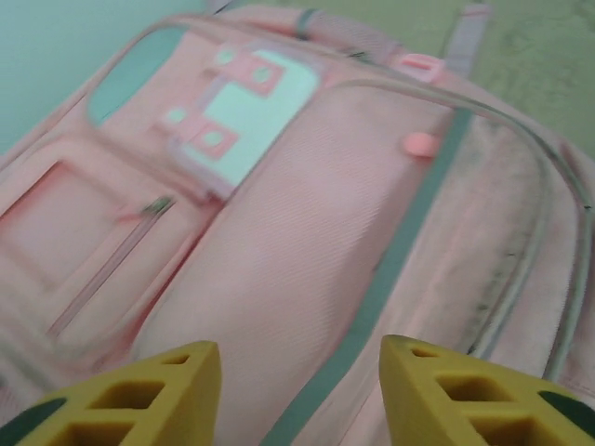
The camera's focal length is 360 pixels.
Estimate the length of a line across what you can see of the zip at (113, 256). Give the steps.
True span ~ 10.5 cm
Edge pixels: (47, 333), (166, 196)
Span in pixels = sqrt((166 - 47)**2 + (333 - 196)**2) = 181 px
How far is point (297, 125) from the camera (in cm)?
23.8
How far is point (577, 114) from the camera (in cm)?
27.5
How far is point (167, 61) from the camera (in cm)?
29.8
